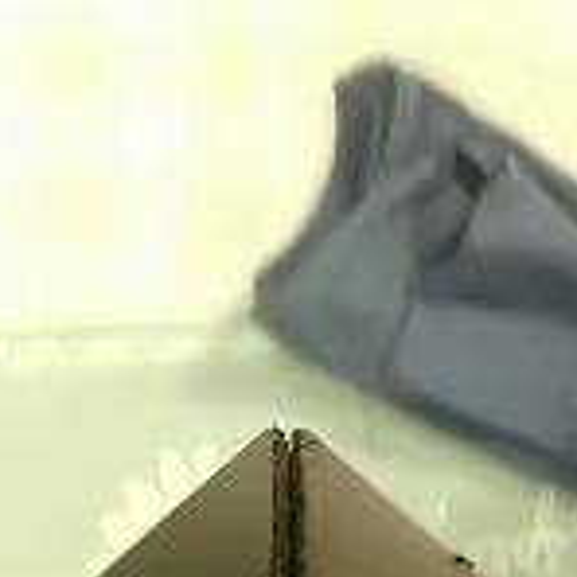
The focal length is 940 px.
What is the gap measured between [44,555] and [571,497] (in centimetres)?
27.8

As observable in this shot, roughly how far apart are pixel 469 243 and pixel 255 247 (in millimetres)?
122

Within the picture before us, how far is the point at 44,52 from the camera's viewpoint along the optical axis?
1.592 feet

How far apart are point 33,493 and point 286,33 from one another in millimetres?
278

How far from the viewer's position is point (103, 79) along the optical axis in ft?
1.607

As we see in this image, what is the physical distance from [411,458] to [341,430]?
41 millimetres

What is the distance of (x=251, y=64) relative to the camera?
51.2 cm

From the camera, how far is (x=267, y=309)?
0.486m

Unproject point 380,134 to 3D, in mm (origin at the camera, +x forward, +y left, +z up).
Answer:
(522, -51, 85)

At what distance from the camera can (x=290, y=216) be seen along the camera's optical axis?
50.0 centimetres

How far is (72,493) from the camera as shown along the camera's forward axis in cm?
44.3

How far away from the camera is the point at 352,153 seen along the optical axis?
20.31 inches

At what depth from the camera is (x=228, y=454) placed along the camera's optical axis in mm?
465

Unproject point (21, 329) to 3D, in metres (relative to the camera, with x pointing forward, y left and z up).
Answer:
(0.454, 0.129, -0.020)

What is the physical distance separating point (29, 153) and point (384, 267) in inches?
7.59

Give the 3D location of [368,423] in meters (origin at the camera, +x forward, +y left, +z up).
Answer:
(0.487, -0.042, -0.070)

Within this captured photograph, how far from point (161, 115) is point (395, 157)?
0.130 meters

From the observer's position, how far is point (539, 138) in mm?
548
